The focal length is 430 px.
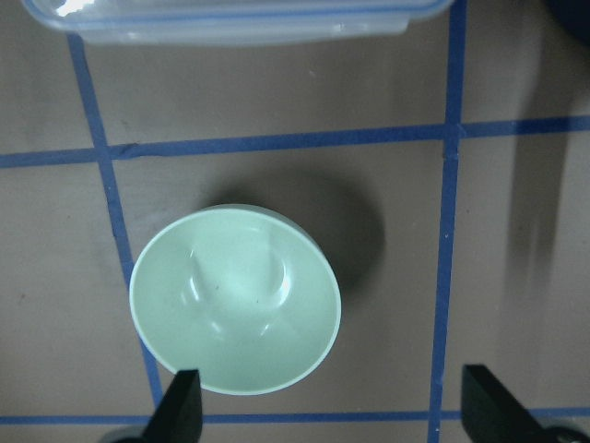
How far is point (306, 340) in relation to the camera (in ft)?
0.983

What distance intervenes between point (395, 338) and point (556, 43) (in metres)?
0.229

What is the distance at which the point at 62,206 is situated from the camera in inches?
12.25

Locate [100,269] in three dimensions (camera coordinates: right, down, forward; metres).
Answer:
(-0.150, 0.036, 0.329)

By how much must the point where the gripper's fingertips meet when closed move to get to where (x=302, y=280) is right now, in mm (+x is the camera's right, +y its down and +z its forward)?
(-8, -17, 143)

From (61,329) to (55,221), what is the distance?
0.314 feet

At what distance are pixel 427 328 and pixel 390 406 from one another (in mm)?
83

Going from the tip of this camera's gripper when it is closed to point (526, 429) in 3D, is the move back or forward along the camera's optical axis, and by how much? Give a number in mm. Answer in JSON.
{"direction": "back", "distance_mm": 51}

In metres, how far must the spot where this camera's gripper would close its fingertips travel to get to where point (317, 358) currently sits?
0.127

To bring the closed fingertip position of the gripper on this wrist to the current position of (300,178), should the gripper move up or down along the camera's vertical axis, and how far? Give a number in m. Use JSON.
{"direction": "up", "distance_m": 0.088}

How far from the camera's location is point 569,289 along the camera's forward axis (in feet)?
1.031

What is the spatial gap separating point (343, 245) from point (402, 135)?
0.288ft

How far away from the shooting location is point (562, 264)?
1.010ft

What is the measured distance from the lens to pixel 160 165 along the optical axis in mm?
297

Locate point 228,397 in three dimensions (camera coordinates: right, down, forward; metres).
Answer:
(-0.059, 0.151, 0.370)

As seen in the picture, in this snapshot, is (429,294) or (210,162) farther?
(429,294)

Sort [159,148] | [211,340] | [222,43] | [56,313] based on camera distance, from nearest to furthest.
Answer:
[222,43], [159,148], [211,340], [56,313]

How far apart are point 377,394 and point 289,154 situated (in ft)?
0.706

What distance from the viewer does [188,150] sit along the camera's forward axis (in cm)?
29.2

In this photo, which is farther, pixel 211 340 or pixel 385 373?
pixel 385 373

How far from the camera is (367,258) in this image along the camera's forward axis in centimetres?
31.4

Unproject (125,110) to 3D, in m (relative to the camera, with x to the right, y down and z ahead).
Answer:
(-0.113, -0.075, 0.284)

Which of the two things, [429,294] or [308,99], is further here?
[429,294]

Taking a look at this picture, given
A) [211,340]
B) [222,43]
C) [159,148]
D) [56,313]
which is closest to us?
[222,43]

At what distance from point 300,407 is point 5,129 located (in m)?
0.311

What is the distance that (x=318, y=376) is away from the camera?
1.168 ft

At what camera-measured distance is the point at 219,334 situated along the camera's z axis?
0.322 metres
